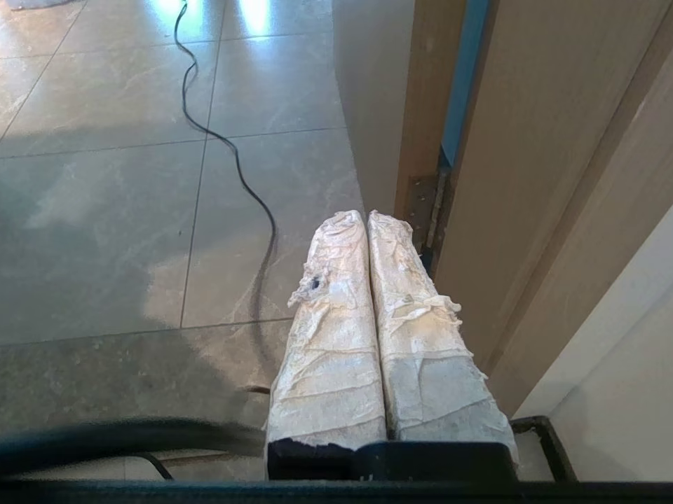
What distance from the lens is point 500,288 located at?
1.594ft

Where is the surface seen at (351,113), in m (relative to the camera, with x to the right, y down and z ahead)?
(0.036, -0.348, 1.133)

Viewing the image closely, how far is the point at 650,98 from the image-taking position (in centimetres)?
28.1

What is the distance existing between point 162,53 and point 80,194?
28.90 inches

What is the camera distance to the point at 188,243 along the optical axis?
1.007 m

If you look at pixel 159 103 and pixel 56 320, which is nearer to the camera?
pixel 56 320

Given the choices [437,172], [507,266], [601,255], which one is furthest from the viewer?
[437,172]

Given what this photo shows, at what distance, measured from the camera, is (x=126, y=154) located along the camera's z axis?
122.3cm

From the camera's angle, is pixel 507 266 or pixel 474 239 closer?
pixel 507 266

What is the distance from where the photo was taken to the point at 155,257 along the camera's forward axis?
98.4cm

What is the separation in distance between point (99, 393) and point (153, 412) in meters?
0.113

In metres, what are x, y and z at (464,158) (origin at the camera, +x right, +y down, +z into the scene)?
(0.151, -0.111, 0.540)

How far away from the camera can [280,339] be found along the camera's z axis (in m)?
0.854

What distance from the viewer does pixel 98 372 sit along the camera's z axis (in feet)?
2.658

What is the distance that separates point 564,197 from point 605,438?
1.382 ft

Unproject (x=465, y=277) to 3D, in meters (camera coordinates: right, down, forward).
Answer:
(0.165, 0.033, 0.588)

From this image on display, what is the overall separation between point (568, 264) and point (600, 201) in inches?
3.11

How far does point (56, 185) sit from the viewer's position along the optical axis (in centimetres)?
114.1

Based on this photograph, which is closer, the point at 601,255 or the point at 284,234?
the point at 601,255

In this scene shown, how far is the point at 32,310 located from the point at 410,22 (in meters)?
0.889

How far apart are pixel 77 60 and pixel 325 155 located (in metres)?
1.055

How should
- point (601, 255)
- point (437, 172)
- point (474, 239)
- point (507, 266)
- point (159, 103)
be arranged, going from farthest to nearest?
point (159, 103) → point (437, 172) → point (474, 239) → point (507, 266) → point (601, 255)

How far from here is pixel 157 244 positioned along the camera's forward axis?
1008mm
